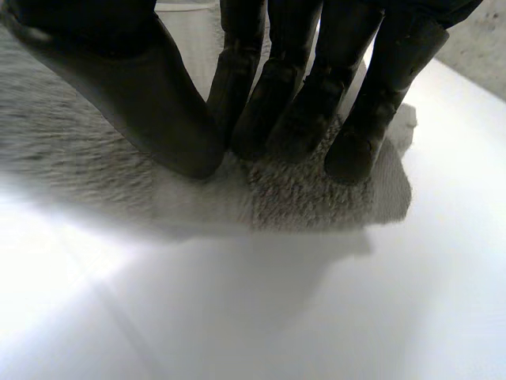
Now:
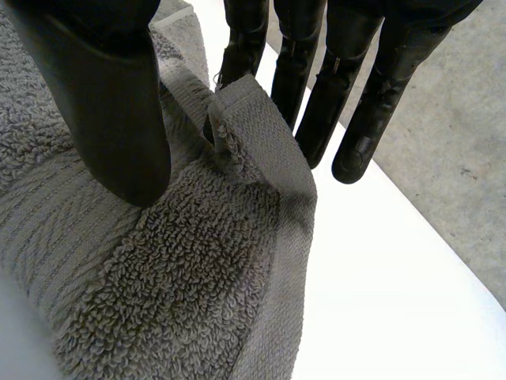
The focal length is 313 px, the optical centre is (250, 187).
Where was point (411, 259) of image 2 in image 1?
out of view
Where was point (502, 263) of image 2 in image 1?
out of view
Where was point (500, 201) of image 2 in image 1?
out of view
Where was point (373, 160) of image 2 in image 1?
[503, 100]
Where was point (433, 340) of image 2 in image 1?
out of view
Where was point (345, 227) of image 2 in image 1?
[474, 219]
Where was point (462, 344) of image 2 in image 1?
out of view
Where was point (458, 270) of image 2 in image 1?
out of view
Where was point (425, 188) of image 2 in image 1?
out of view
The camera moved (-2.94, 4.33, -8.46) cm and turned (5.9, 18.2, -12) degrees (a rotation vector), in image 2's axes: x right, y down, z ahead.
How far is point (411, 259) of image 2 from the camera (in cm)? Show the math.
In image 1: out of view, so can't triangulate
Depth: about 48.6 cm
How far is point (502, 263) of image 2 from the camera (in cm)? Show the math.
In image 1: out of view, so can't triangulate
Depth: about 55.2 cm
